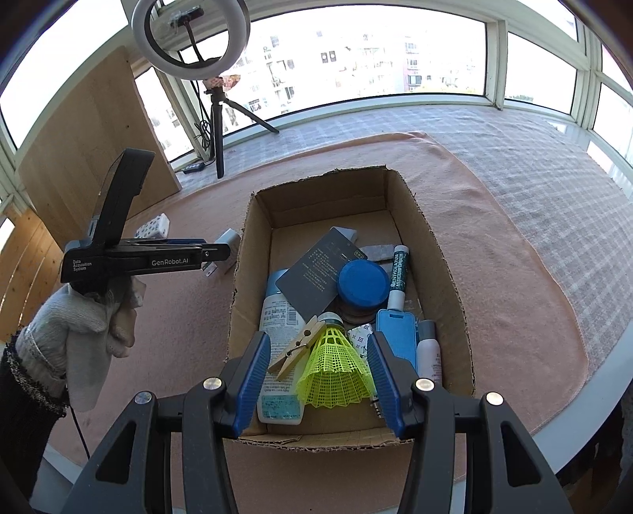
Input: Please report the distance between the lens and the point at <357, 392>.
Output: 6.7 inches
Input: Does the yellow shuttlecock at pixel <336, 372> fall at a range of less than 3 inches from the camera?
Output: nope
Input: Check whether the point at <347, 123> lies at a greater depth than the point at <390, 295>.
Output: yep
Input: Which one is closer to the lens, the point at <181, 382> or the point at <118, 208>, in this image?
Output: the point at <118, 208>
